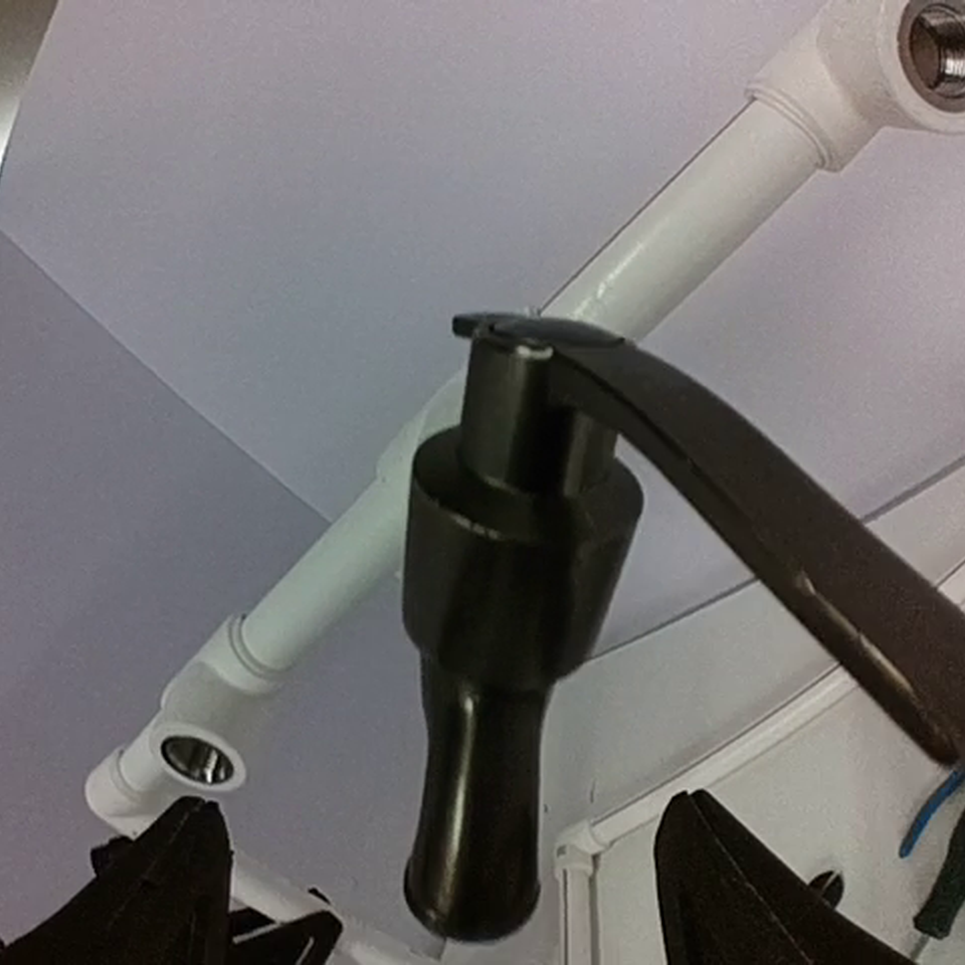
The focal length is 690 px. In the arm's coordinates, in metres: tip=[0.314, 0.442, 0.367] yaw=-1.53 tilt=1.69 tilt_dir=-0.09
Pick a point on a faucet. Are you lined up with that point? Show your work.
Faucet: pixel (523, 497)
Going straight down, the gripper lands: below the picture
Error right in the picture: about 0.043 m
Error up in the picture: about 0.020 m
Picture right, in the arm's axes = (cos(yaw), sin(yaw)) = (cos(-1.53), sin(-1.53)) = (0.041, -0.999)
Picture up, in the arm's axes = (-sin(yaw), cos(yaw)) = (0.999, 0.041)
Move = error right * picture right + error up * picture up = 0.043 * (0.041, -0.999) + 0.020 * (0.999, 0.041) = (0.022, -0.042) m
Target = tip + move = (0.314, 0.442) + (0.022, -0.042) = (0.336, 0.400) m
Length of the move = sqrt(0.022^2 + (-0.042)^2) = 0.047 m
Lined up (within 0.02 m)? 0.047 >= 0.02, so no
